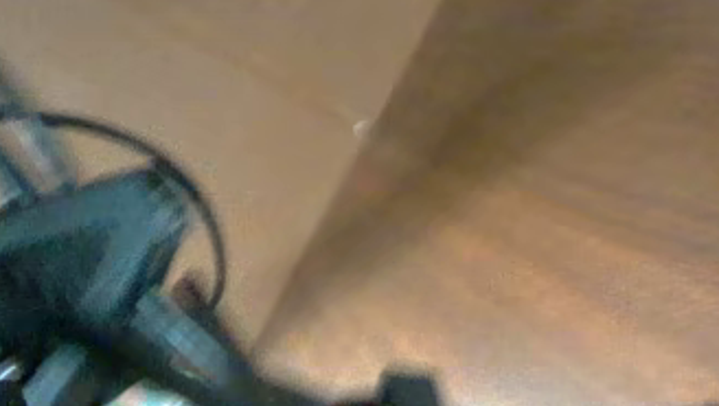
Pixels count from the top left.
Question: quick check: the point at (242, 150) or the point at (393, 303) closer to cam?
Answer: The point at (393, 303)

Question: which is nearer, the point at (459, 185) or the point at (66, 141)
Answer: The point at (459, 185)

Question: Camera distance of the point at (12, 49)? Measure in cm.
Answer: 82.7 centimetres

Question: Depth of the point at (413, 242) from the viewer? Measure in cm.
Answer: 77.5 centimetres

